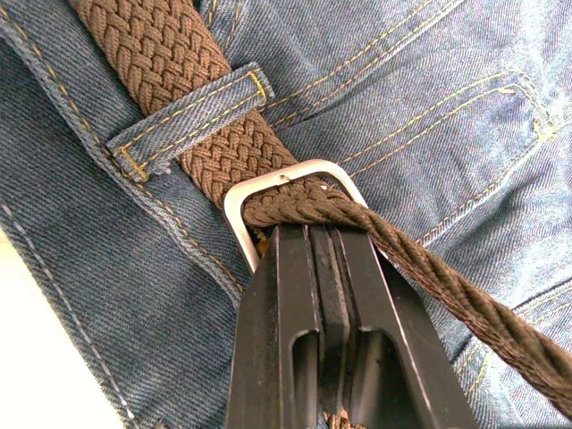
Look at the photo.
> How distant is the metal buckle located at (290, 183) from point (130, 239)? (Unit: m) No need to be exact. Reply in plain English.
A straight line from point (130, 239) to the metal buckle located at (290, 183) would be 0.05m long.
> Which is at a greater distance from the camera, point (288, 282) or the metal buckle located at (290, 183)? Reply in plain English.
When point (288, 282) and the metal buckle located at (290, 183) are compared by camera distance, the farther is the metal buckle located at (290, 183).
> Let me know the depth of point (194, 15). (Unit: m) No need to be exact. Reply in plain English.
Point (194, 15) is at a depth of 0.09m.
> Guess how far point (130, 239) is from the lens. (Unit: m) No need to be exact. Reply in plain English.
Point (130, 239) lies at roughly 0.09m from the camera.
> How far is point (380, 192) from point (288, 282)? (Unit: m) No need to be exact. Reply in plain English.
The vector from point (380, 192) to point (288, 282) has a length of 0.07m.
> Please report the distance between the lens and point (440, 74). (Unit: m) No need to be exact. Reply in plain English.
The z-distance from the camera to point (440, 74) is 0.13m.
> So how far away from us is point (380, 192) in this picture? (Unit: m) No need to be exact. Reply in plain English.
The estimated depth of point (380, 192) from the camera is 0.12m.
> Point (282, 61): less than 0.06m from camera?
No.
